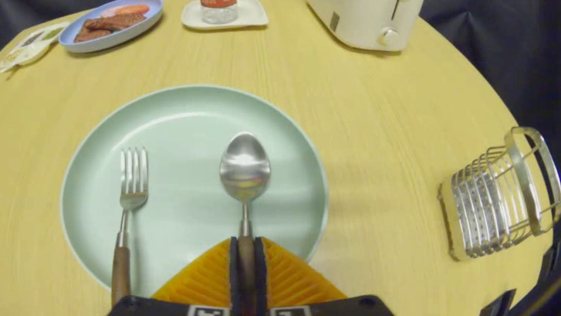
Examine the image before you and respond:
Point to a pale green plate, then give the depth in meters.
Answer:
[181,120], 0.216 meters

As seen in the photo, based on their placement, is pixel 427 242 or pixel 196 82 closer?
pixel 427 242

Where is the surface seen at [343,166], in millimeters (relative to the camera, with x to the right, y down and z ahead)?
(55, 9, 215)

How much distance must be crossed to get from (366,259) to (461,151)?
186mm

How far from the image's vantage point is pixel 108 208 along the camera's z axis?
162mm

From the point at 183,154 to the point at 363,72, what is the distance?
0.823 ft

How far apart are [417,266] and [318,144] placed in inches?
6.21

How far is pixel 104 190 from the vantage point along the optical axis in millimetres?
170

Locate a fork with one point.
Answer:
(134, 196)

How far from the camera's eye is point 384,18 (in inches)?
10.23

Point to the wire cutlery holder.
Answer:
[501, 194]

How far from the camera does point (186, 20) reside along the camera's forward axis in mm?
325

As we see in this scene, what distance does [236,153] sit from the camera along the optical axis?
191 mm

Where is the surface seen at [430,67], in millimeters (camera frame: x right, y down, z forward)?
(260, -162, 335)

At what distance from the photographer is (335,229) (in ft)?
0.60

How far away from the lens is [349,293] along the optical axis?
0.500 ft

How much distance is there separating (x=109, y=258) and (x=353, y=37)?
0.40 metres

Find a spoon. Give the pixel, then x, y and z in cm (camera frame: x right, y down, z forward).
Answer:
[245, 170], at (-2.6, 1.1, 18.3)

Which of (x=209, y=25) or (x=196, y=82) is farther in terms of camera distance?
(x=209, y=25)

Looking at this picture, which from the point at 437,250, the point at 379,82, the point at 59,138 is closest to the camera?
the point at 437,250

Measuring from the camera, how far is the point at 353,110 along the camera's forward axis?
25.5cm
